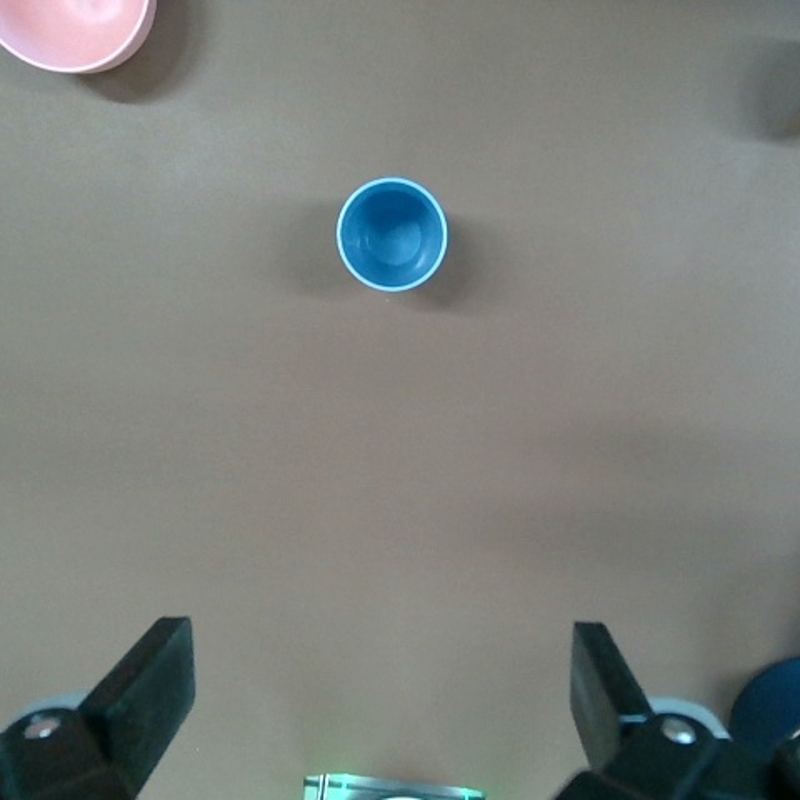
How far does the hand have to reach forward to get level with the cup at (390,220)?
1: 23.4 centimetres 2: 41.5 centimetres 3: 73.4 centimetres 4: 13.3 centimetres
2
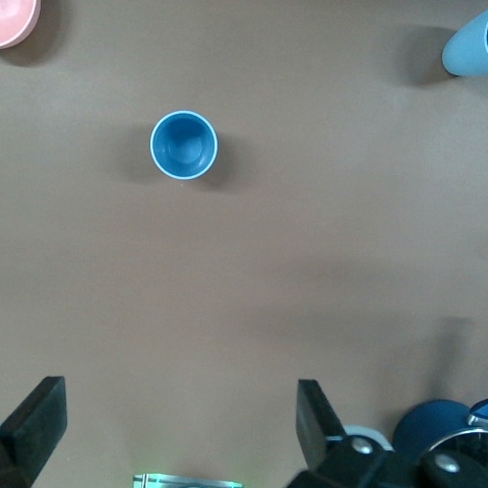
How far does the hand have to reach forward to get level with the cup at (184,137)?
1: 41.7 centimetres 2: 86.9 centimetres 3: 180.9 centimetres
1
